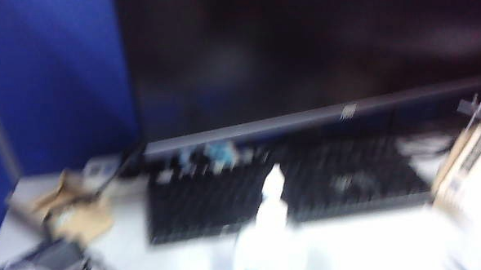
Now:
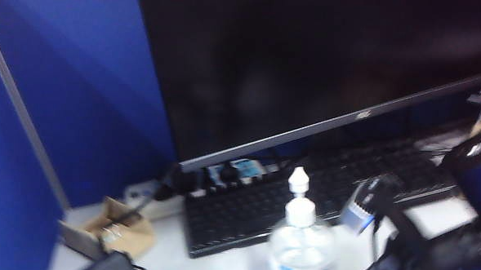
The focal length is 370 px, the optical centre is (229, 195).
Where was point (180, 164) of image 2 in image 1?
[148, 144]
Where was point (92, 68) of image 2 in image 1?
[54, 23]
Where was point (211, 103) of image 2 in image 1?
[185, 81]
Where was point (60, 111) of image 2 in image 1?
[15, 69]
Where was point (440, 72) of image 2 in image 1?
[432, 70]
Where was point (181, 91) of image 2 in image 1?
[152, 65]
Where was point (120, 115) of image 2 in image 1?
[84, 80]
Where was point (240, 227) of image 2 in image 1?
[208, 218]
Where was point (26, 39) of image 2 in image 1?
out of view
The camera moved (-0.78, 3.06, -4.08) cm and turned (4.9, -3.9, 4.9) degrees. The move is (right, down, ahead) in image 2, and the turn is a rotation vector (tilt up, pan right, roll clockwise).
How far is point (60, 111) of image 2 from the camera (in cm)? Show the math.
Match in image 1: (15, 69)
Lens distortion: small
Without the rotation = (15, 69) rotated by (-4.9, 3.9, -4.9) degrees = (44, 124)
Disparity in x = 44 − 60 = -16 px
Pixels from centre = 44 − 229 = -185 px
Depth = (focal length × move right − pixels from centre × move ahead) / disparity = (370 × (-0.78) − (-185) × (-4.08)) / (-16) = (-288.6 − 754.8) / (-16) = -1043.4 / (-16) = 65.2 cm
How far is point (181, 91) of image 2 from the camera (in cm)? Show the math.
Match in image 1: (152, 65)
Lens distortion: small
Without the rotation = (152, 65) rotated by (-4.9, 3.9, -4.9) degrees = (170, 107)
Disparity in y = 107 − 91 = 16 px
Pixels from centre = 107 − 195 = -88 px
Depth = (focal length × move down − pixels from centre × move ahead) / disparity = (370 × 3.06 − (-88) × (-4.08)) / 16 = (1132.2 − 359.04) / 16 = 773.16 / 16 = 48.3 cm
